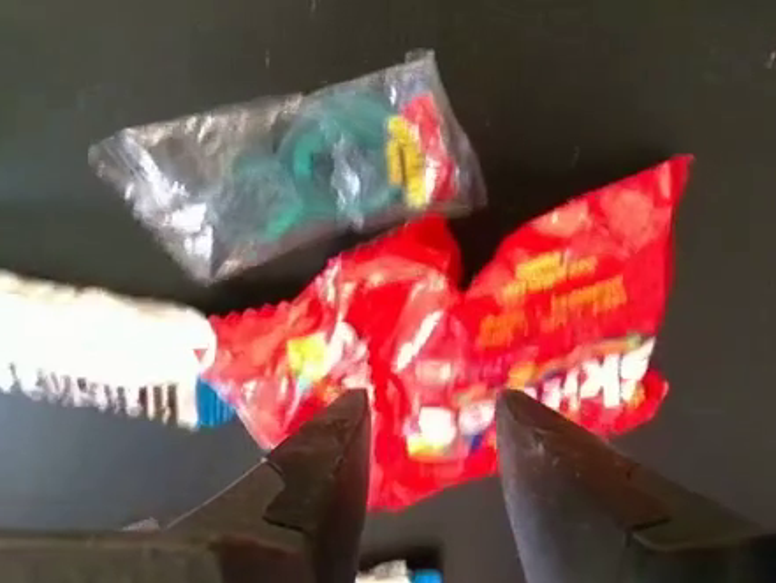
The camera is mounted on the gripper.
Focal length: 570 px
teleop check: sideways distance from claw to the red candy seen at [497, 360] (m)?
Right 0.013 m.

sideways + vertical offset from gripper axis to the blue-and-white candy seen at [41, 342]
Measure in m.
Left 0.097 m, up 0.001 m.

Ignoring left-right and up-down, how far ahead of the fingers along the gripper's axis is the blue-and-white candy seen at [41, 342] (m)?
0.035 m.

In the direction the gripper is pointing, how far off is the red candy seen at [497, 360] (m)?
0.013 m.

